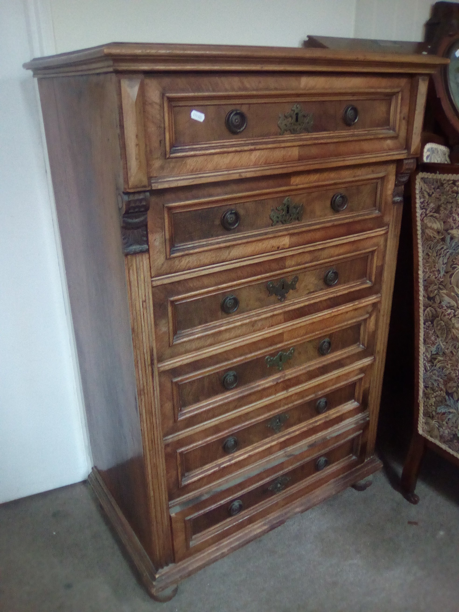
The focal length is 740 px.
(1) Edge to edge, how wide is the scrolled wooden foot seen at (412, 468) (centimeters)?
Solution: 5.3 cm
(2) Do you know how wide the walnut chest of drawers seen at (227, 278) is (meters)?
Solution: 0.865 m
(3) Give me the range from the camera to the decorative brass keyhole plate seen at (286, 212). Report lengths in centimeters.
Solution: 191.8 cm
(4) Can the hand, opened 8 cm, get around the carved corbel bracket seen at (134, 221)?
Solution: Yep
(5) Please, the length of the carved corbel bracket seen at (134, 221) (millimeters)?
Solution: 140 mm
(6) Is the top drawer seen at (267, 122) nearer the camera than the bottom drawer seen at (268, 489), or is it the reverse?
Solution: The top drawer
